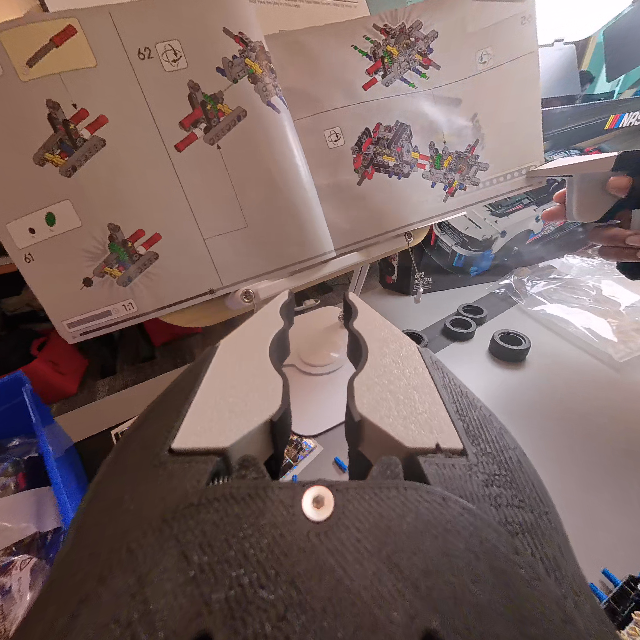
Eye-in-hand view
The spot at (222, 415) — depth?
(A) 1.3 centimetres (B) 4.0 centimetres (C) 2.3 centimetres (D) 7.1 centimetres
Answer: D
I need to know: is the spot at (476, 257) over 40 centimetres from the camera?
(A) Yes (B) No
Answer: A
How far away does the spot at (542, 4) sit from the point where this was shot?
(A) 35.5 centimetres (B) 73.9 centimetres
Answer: A
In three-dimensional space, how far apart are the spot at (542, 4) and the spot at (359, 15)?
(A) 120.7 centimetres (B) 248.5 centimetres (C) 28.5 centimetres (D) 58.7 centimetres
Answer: C
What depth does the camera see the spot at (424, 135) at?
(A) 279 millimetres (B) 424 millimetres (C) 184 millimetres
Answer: A
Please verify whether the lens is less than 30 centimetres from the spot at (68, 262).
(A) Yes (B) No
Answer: A
